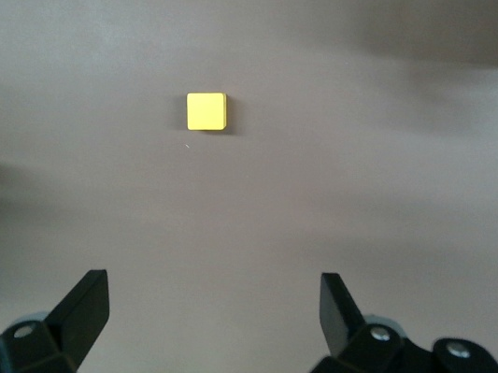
**Question:** Figure out the distance from the fingertips to the block located at (x=206, y=111).
**Answer:** My estimate: 34.5 centimetres.

